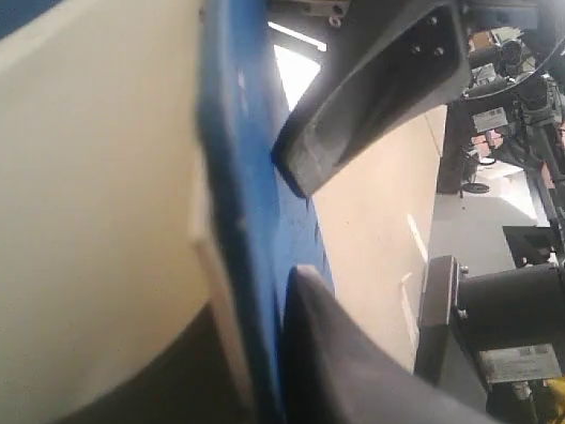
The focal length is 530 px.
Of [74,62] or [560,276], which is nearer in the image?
[74,62]

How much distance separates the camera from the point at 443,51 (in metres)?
0.162

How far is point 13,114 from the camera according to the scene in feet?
0.487

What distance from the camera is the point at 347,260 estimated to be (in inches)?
13.60

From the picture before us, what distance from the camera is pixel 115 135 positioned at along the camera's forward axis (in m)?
0.172

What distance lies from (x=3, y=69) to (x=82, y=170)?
0.117ft

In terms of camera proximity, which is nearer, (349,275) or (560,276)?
(349,275)

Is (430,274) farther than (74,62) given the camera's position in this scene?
Yes

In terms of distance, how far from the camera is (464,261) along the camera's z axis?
1.226 meters

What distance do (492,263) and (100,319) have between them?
3.905 feet

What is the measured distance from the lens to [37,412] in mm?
140

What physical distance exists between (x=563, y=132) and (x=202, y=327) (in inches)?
46.46

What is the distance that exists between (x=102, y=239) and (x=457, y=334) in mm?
354

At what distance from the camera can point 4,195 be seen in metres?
0.141

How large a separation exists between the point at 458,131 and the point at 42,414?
43.11 inches

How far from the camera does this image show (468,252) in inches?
48.79

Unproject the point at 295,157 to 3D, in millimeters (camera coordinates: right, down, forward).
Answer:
(4, -16, 156)

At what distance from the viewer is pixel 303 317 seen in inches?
3.71

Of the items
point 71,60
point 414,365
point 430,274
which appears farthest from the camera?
point 430,274

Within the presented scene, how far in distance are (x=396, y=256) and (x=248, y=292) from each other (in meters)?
0.355

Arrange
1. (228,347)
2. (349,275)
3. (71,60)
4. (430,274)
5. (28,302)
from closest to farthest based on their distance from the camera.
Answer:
(228,347) < (28,302) < (71,60) < (349,275) < (430,274)

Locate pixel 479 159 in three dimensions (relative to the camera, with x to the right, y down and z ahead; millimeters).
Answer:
(464, -125, 1243)

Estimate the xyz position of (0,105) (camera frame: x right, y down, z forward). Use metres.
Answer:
(-0.079, -0.030, 0.146)
